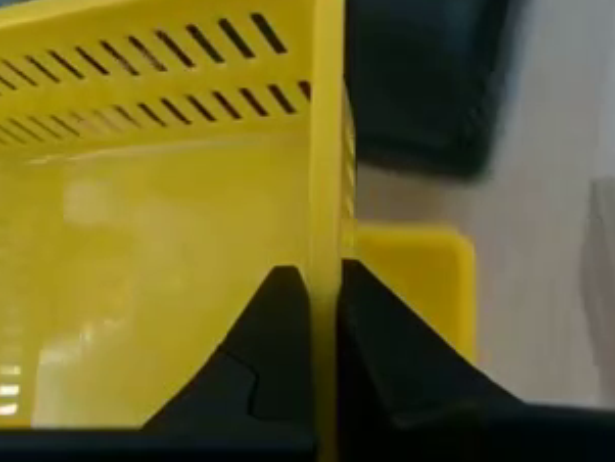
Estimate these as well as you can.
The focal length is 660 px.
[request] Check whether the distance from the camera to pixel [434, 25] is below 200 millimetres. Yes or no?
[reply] No.
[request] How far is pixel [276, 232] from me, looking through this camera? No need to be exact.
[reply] 155 millimetres.
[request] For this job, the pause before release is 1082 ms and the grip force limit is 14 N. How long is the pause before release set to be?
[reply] 1082 ms
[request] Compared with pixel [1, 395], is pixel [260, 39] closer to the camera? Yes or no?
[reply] Yes.
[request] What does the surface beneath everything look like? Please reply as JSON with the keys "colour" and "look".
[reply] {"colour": "pale greyish beige", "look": "plain and blurry"}
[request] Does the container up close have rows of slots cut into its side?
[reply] Yes, there are two rows of narrow slanted slots along its side.
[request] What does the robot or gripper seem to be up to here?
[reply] It seems to be gripping a container by its side wall, perhaps to lift or move it.
